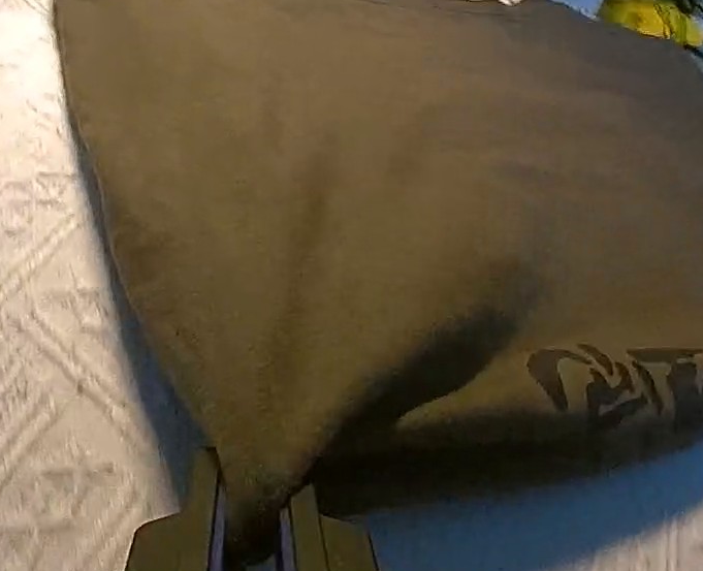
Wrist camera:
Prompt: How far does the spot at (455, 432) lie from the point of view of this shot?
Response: 6 inches

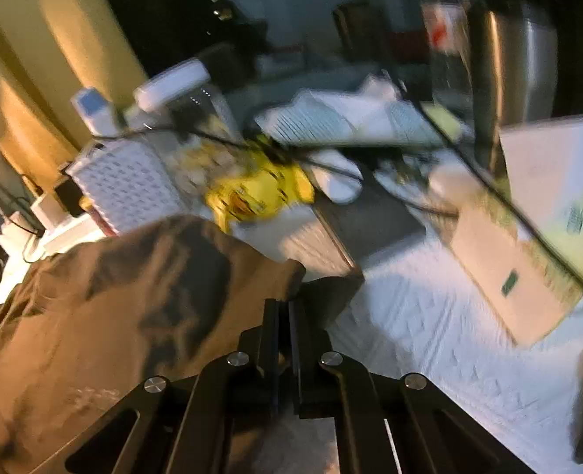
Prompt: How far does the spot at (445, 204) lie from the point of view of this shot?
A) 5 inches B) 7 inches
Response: B

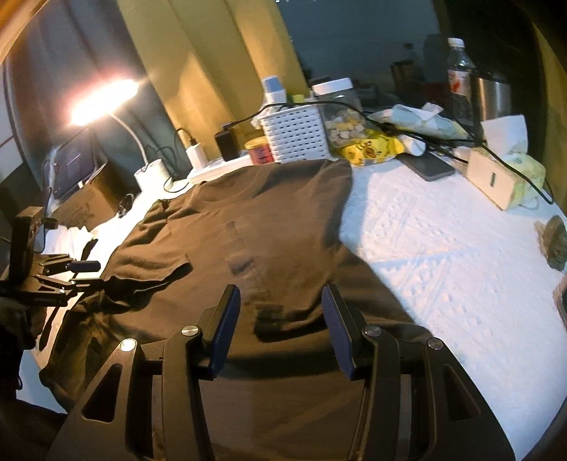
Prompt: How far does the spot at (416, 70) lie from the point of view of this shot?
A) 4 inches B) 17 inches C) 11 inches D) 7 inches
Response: B

